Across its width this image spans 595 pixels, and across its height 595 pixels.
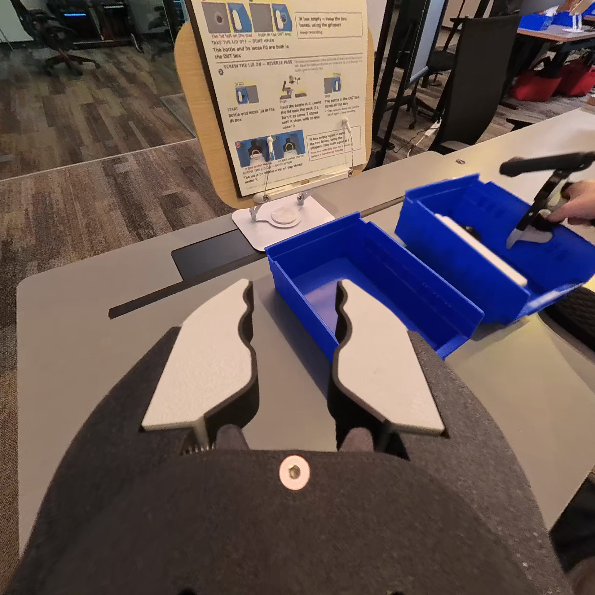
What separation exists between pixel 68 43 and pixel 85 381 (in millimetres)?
6267

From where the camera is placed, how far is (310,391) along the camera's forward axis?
1.264 feet

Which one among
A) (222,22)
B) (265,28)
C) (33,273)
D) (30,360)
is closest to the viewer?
(222,22)

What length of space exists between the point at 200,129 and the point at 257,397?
418 millimetres

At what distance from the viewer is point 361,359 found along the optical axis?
0.265ft

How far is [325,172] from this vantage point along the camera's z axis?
1.604 ft

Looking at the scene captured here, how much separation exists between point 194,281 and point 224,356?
459 mm

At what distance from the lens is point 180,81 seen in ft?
1.09

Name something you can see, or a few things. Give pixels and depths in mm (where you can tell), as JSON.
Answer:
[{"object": "grey worktop", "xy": [80, 338], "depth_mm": 417}, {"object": "dark inlay", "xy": [212, 254], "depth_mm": 546}, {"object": "white bottle", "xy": [479, 251], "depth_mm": 443}, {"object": "lid", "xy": [472, 231]}, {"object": "instruction board", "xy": [280, 93], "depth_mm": 392}]

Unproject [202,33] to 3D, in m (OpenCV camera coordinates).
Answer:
(-0.121, -0.337, 0.319)

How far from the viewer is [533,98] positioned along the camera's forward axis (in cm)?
338.1

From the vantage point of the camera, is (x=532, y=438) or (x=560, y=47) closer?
(x=532, y=438)

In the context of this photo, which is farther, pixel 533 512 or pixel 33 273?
pixel 33 273

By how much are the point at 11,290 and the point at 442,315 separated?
199.8 cm

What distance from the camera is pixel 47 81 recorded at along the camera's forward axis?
3.35 metres

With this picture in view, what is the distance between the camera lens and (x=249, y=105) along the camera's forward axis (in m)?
0.38

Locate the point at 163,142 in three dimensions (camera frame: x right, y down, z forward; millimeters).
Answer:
(-1297, -1494, 2410)

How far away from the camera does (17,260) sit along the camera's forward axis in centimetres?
146.6
